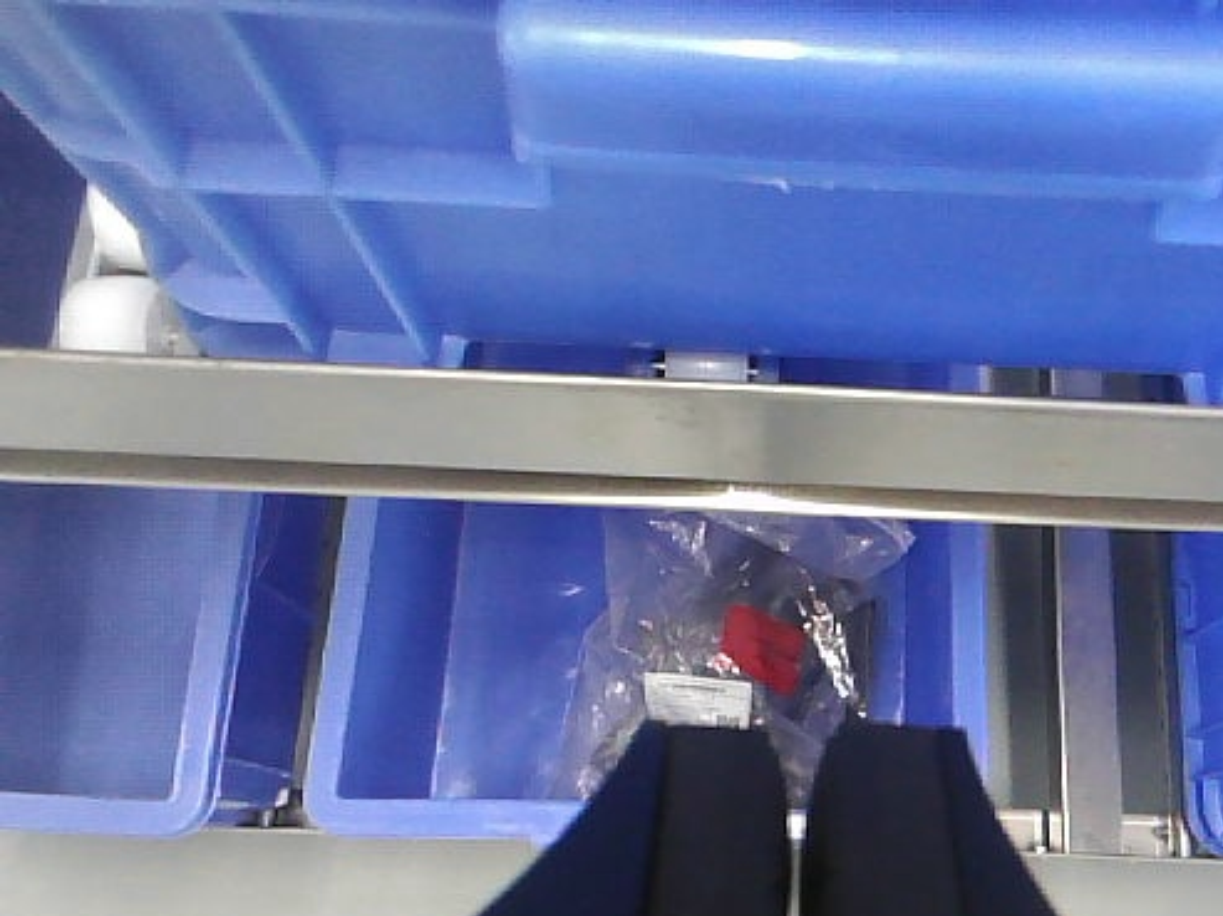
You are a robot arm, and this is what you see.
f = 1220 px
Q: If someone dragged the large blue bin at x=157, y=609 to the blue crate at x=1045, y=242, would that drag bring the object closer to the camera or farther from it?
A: Closer.
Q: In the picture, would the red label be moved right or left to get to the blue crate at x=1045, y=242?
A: Right.
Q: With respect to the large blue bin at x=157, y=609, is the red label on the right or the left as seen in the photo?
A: Right.
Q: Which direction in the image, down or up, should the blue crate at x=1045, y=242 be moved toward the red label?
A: Down.
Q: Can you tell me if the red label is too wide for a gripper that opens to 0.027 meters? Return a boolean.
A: True
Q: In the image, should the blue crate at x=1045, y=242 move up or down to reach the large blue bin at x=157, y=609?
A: Down.
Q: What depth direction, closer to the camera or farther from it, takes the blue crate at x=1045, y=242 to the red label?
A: Farther.
